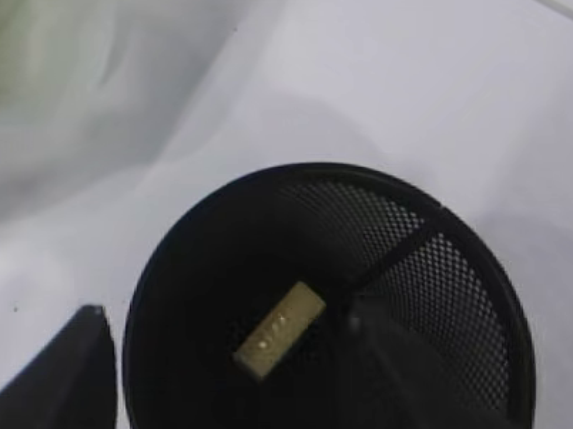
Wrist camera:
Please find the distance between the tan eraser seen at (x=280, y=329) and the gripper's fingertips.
Around 105 millimetres to the tan eraser seen at (x=280, y=329).
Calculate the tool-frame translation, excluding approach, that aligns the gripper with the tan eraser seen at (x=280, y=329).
To line the gripper up with the tan eraser seen at (x=280, y=329) in its own frame, it should move 19 millimetres to the right and 63 millimetres down.
